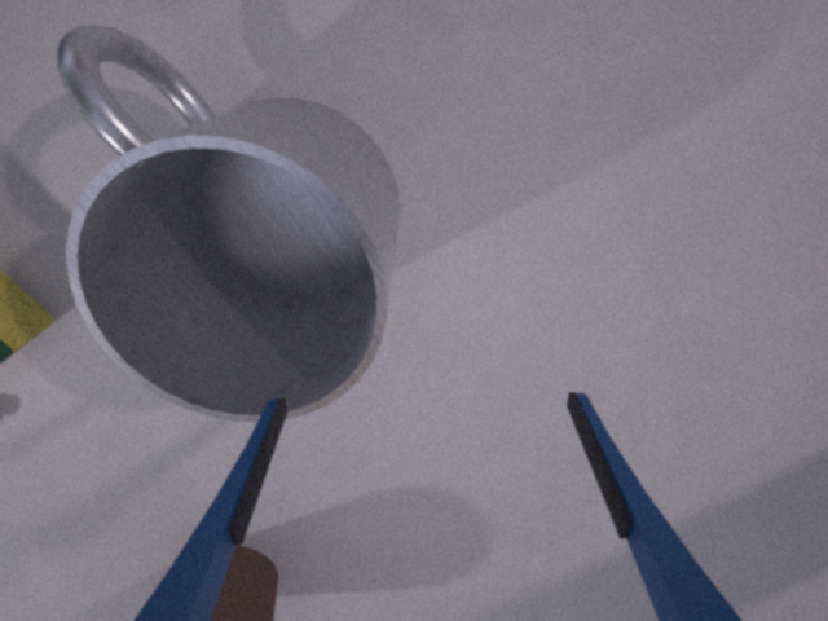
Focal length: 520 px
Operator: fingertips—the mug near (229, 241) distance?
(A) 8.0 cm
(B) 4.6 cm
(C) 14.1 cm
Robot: (C)
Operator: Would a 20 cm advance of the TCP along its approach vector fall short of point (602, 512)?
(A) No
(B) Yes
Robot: (A)
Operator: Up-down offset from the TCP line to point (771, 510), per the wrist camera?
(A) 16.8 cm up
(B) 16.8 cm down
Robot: (B)
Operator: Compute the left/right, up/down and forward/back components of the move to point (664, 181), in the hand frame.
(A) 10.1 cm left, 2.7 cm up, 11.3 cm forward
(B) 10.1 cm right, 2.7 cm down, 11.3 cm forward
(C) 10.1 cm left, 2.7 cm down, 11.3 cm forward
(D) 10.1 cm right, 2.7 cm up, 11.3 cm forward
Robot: (D)
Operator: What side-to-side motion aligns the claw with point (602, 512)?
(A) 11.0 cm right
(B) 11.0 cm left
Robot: (A)
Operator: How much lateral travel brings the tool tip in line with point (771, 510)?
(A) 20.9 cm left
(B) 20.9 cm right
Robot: (B)
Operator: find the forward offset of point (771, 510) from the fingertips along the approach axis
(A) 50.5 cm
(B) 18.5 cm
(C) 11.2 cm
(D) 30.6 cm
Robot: (C)
